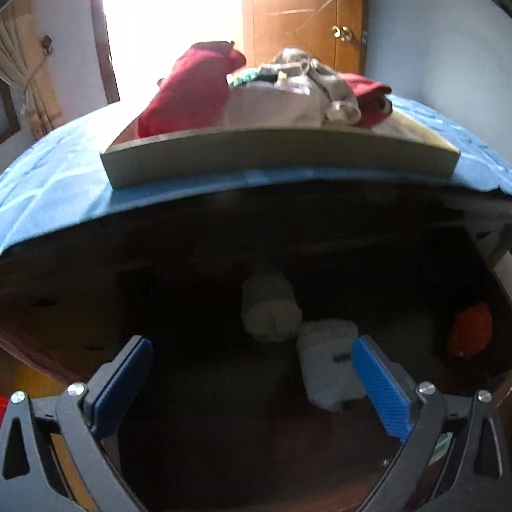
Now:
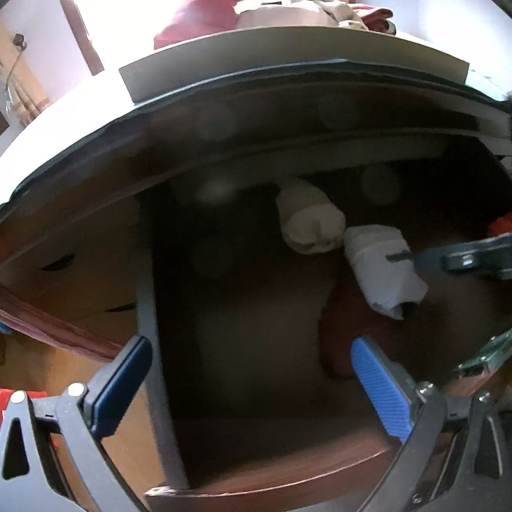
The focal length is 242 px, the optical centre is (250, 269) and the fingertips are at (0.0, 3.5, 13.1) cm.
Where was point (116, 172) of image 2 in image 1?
[97, 252]
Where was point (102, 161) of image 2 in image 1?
[85, 243]
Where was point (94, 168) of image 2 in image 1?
[78, 247]
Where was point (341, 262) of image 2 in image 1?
[292, 353]
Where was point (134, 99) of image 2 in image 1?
[113, 186]
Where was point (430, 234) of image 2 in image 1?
[391, 327]
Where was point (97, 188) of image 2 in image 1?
[81, 260]
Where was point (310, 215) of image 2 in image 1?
[269, 308]
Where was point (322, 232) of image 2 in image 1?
[278, 325]
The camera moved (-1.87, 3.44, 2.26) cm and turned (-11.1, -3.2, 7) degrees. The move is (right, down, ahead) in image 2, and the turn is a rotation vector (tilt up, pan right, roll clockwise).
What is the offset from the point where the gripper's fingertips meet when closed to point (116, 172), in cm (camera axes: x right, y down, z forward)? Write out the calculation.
Match in image 1: (97, 252)
Lens distortion: too large to triangulate
Depth ≈ 12.7 cm
Right of the camera ≈ -8.5 cm
Down from the camera ≈ -6.1 cm
Offset = (right, down, depth) - fingertips = (-8.5, -6.1, 12.7) - (0.0, 3.5, 13.1) = (-8.5, -9.6, -0.4) cm
Between the fingers? no
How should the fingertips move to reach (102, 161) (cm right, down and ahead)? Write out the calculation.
Match in image 1: (85, 243)
Lens distortion: too large to triangulate
Depth ≈ 11.3 cm
Right of the camera ≈ -8.8 cm
Down from the camera ≈ -6.4 cm
Offset = (right, down, depth) - fingertips = (-8.8, -6.4, 11.3) - (0.0, 3.5, 13.1) = (-8.8, -9.9, -1.8) cm
Between the fingers? no
